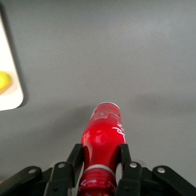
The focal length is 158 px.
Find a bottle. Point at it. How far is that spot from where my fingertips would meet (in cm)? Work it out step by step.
Where the fingertips would meet: pixel (99, 152), depth ≈ 15.5 cm
Bottle: pixel (102, 141), depth ≈ 14.1 cm
Forward = object depth - fingertip depth = 14.1 - 15.5 = -1.4 cm
Right of the fingertips ≈ 0.4 cm
Down from the fingertips ≈ -1.5 cm
Total distance = √(forward² + right² + down²) = √((-1.4)² + 0.4² + (-1.5)²) = 2.1 cm
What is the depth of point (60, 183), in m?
0.086
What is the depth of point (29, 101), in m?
0.398
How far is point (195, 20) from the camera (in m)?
0.378
